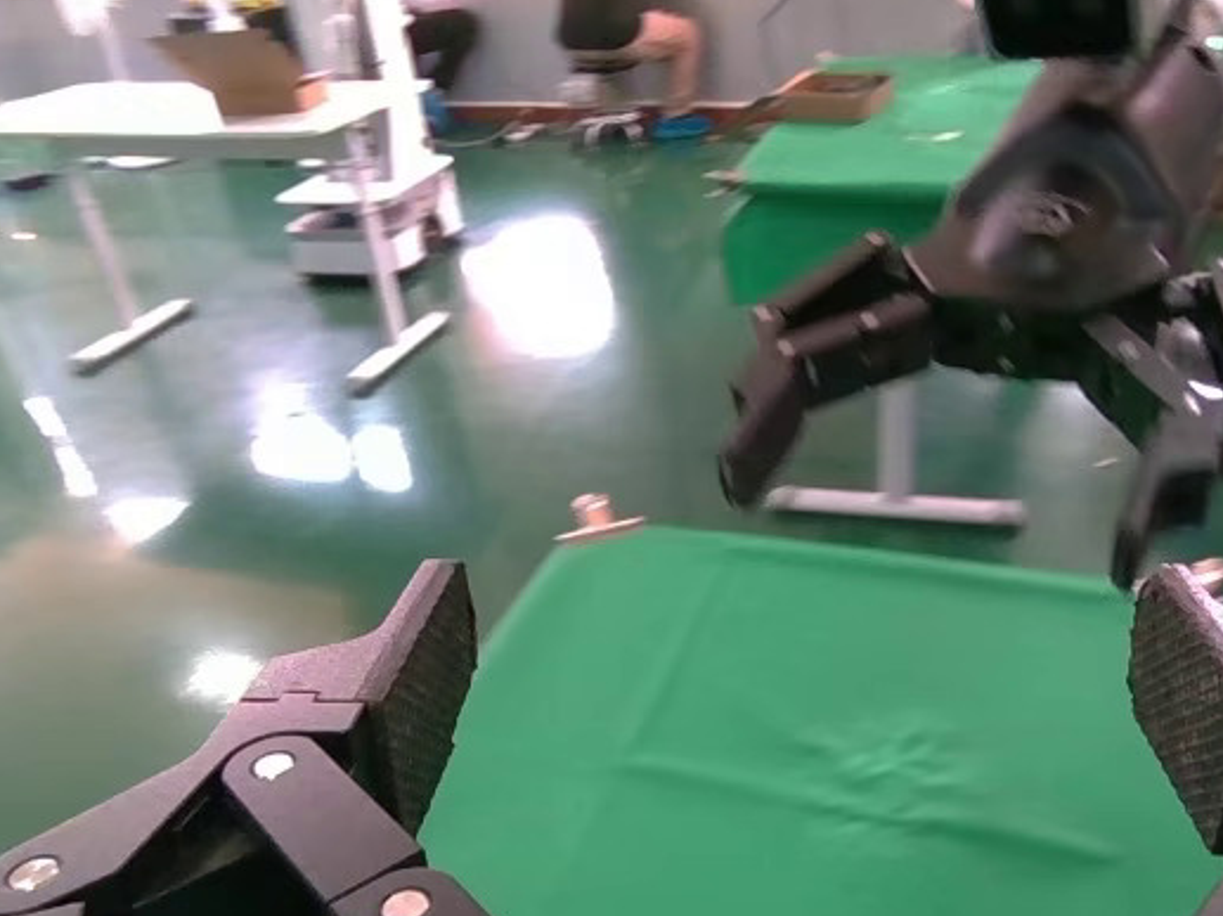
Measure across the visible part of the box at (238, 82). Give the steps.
Physical size: about 22.2 cm
Edges: (238, 31), (238, 117)
Size in the image = 117 - 31 = 86 px
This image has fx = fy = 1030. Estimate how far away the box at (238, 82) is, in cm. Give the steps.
Depth = focal length * physical size / size in the image = 1030 * 22.2 / 86 = 265.9 cm
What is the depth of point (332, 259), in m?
3.794
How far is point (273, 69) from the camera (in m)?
2.820
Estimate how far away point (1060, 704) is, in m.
0.772
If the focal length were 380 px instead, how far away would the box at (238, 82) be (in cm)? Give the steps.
Depth = focal length * physical size / size in the image = 380 * 22.2 / 86 = 98.1 cm
